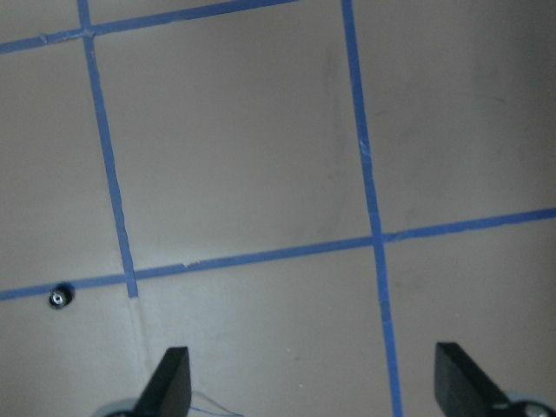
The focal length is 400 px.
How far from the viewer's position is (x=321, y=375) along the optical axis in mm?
409

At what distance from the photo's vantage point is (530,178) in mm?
385

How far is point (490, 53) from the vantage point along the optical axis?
37.3 centimetres

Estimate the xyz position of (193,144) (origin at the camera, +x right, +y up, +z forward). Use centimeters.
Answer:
(-8.3, 6.1, 38.7)

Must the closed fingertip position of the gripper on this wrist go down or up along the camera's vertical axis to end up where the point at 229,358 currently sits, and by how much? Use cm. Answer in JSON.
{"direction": "down", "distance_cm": 9.4}

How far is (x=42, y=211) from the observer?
1.300ft

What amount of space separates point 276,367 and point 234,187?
0.19 meters

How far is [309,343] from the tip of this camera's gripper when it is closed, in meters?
0.26

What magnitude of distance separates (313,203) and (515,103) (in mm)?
211

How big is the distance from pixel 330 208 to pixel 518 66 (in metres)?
0.22

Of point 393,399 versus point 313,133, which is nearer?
point 313,133

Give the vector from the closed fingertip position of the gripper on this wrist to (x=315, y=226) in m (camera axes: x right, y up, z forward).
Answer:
(0.023, 0.040, 0.233)

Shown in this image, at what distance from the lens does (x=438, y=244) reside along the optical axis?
1.289 ft

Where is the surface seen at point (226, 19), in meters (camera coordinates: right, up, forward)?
(-0.050, 0.175, 0.375)

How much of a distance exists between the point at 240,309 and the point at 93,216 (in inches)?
6.72

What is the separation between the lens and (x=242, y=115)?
38.3 centimetres

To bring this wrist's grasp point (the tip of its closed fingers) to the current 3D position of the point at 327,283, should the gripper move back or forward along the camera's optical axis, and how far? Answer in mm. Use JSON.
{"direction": "forward", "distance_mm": 238}

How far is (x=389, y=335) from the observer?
1.322ft

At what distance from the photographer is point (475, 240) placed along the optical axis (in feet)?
1.28

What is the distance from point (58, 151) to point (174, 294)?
0.586 feet

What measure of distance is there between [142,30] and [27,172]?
0.581ft

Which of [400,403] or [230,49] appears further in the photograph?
[400,403]

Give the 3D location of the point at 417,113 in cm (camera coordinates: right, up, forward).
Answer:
(12.9, 9.0, 38.0)

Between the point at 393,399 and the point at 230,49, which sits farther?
the point at 393,399

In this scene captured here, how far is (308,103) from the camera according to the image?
381mm
